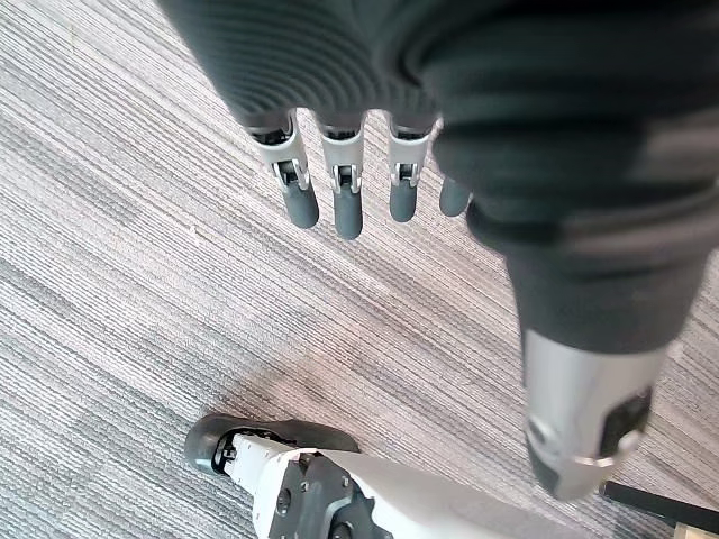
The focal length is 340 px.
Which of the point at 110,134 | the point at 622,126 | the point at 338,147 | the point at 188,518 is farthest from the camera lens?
the point at 110,134

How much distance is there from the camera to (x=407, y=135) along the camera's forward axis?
120 mm

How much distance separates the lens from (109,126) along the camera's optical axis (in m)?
0.43

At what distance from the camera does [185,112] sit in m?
0.46

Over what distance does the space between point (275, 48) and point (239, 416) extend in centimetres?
40.6

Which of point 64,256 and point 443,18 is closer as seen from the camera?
point 443,18

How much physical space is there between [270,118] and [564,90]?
0.248ft

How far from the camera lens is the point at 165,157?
0.44m

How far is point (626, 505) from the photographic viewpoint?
463 mm

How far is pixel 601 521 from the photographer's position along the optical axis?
0.47 m

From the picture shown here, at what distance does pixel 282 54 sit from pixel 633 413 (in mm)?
98

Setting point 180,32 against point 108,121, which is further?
point 108,121

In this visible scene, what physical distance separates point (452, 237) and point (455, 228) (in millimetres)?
17

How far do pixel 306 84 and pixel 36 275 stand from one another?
467mm

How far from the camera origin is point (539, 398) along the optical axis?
0.239 feet

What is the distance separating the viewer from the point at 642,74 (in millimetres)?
43

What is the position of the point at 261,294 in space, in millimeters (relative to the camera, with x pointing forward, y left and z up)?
(429, 138, -18)

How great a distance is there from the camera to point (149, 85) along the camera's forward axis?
452mm

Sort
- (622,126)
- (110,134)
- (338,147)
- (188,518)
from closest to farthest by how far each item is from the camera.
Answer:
1. (622,126)
2. (338,147)
3. (188,518)
4. (110,134)

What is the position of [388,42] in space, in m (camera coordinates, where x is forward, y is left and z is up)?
(0.058, -0.003, 0.040)

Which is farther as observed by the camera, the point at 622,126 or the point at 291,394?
the point at 291,394

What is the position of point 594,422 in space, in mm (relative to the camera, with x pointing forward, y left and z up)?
(68, -44, -28)

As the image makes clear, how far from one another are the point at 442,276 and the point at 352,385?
0.20m
